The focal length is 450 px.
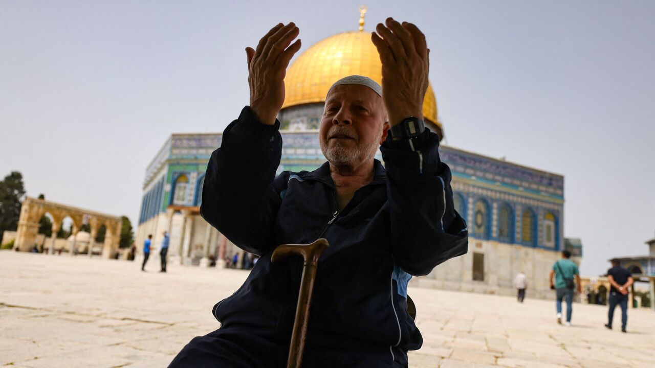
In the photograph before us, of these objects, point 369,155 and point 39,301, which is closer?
point 369,155

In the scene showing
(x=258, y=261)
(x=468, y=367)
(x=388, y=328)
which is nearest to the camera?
(x=388, y=328)

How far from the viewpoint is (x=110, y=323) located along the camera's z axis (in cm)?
340

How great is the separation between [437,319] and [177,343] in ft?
13.3

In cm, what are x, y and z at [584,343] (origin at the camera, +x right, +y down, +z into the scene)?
(284, 176, 494)

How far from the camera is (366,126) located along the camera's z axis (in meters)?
1.45

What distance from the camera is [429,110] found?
23.0 metres

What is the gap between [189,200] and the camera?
2266 centimetres

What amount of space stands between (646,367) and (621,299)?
4209 mm

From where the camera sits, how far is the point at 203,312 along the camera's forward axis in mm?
4672

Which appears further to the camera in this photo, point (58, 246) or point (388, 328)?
point (58, 246)

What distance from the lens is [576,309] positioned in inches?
531

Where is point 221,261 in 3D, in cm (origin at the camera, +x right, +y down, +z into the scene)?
(-509, 373, 2153)

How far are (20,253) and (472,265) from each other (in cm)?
2091

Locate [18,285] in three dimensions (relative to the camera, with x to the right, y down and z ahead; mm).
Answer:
(-3680, 1210, 5328)

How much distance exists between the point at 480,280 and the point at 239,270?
37.8ft

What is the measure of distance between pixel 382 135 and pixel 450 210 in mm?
429

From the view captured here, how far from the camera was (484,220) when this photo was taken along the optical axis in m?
22.1

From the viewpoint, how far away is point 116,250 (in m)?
26.0

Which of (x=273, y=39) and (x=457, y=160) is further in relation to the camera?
(x=457, y=160)

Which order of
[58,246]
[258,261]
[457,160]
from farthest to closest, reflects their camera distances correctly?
[58,246]
[457,160]
[258,261]

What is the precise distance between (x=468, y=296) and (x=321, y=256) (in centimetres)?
1638

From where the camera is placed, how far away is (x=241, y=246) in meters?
1.42
